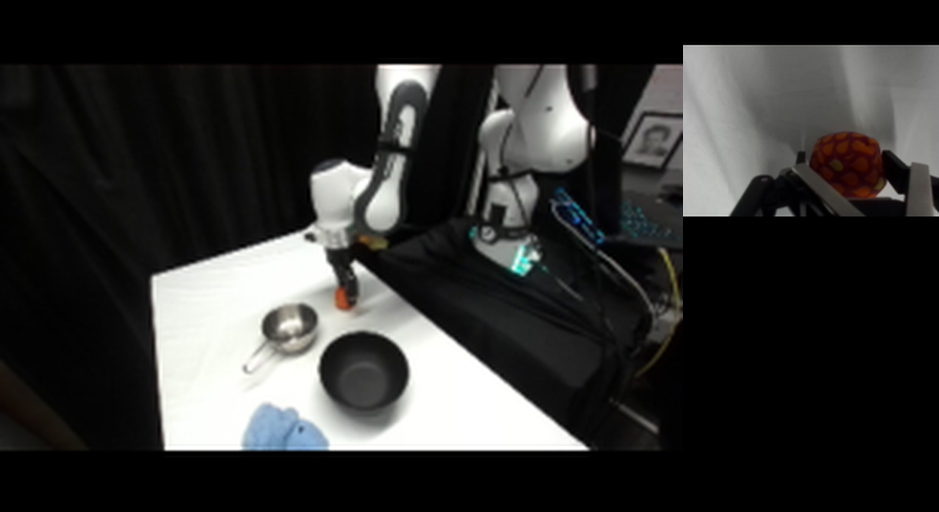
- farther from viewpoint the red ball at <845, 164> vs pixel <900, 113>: pixel <900, 113>
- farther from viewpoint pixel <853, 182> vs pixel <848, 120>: pixel <848, 120>
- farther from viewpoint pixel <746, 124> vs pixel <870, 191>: pixel <746, 124>
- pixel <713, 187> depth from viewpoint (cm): 17.6
